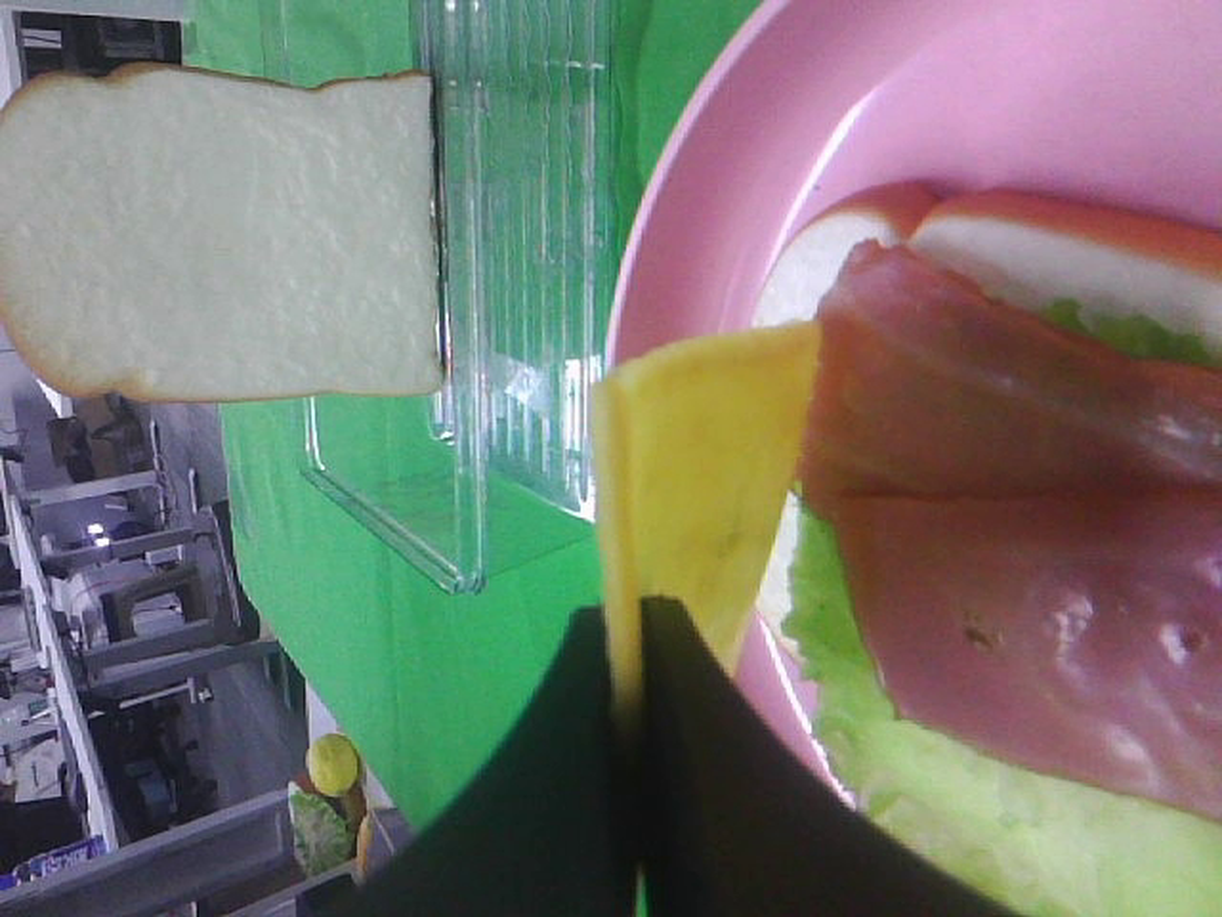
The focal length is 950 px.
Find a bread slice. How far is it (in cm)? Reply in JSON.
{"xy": [218, 237], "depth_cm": 29.7}
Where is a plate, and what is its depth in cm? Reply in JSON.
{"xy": [1083, 100], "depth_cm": 14.5}
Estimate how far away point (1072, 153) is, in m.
0.147
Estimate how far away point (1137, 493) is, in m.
0.119
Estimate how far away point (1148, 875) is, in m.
0.133
